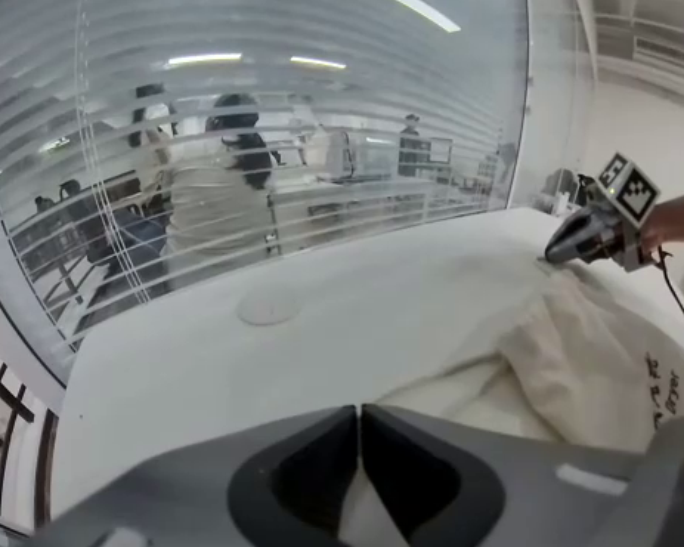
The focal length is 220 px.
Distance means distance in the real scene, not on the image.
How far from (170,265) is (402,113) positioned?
379 millimetres

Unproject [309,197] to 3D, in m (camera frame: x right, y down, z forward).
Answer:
(-0.042, -0.099, 0.283)

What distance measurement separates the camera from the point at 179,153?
185 mm

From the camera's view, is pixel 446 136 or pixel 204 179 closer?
pixel 204 179

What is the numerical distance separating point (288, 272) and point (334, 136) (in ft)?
0.60

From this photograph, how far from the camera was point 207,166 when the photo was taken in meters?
0.20

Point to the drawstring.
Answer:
(443,385)

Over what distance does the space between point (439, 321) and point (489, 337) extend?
0.147ft

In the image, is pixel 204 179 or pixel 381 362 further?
pixel 204 179

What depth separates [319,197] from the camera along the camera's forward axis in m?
0.29

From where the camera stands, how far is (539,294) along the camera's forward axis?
20.9 cm

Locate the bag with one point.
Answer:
(588, 362)

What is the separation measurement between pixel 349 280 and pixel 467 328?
12.3cm

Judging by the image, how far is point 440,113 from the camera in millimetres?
345

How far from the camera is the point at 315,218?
0.973ft

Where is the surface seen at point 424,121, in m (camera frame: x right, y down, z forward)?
(0.137, -0.263, 0.335)

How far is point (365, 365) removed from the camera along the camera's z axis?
0.449 ft

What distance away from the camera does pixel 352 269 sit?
0.819 ft

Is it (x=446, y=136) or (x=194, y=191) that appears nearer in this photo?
(x=194, y=191)
